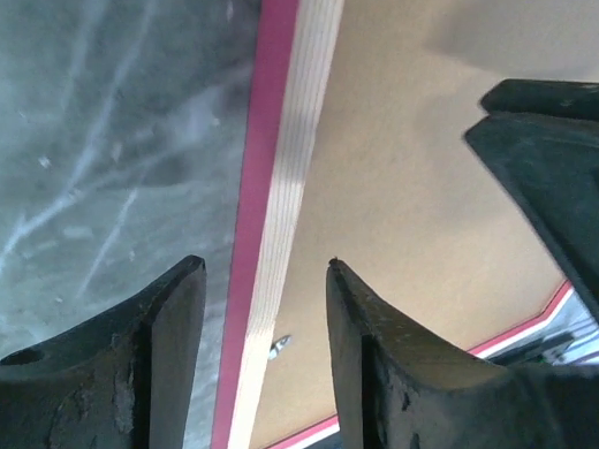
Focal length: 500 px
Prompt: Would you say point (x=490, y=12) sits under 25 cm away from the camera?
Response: Yes

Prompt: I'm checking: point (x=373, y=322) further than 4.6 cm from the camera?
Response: Yes

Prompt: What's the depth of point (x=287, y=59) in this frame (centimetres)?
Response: Approximately 13.8 cm

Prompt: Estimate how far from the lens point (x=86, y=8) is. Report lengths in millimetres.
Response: Approximately 117 mm

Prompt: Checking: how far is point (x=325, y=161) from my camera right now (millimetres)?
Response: Approximately 183 mm

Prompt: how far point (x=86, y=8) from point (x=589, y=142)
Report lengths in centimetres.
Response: Approximately 13.5 cm

